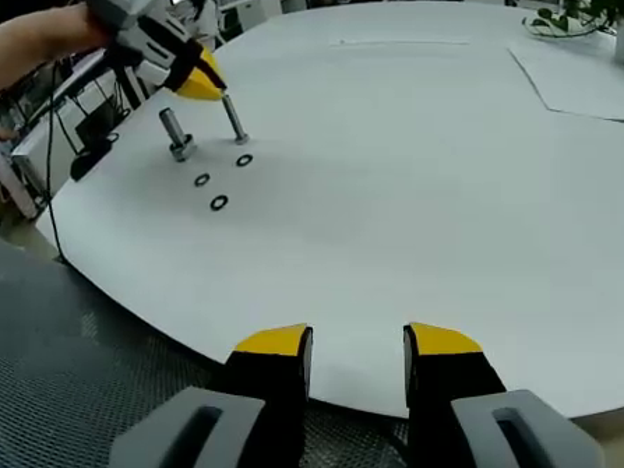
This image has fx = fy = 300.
<question>What's the distance from my viewpoint to the spot at (524, 2), in millimeters? Tell me briefly.</question>
<answer>It's roughly 1493 mm from the lens.</answer>
<question>What's the distance from my viewpoint to the spot at (479, 13), in millimeters? Tell me briefly.</question>
<answer>It's roughly 559 mm from the lens.</answer>
<question>What's the distance from my viewpoint to the spot at (260, 287), in millimeters? Tell me briefly.</question>
<answer>It's roughly 202 mm from the lens.</answer>
<question>What's the distance from my viewpoint to the spot at (236, 207), in millimeters? Tell me briefly.</question>
<answer>It's roughly 261 mm from the lens.</answer>
<question>What's the distance from my viewpoint to the spot at (238, 259), in millimeters? Tell me briefly.</question>
<answer>It's roughly 223 mm from the lens.</answer>
